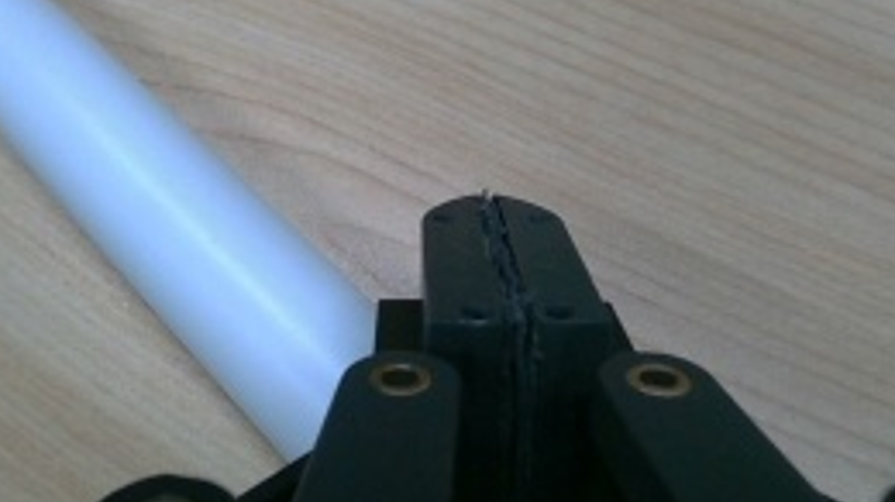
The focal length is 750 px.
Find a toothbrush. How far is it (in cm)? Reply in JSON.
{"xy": [249, 293], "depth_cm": 10.1}
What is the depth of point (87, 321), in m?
0.133
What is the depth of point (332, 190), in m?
0.141
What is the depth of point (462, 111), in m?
0.147
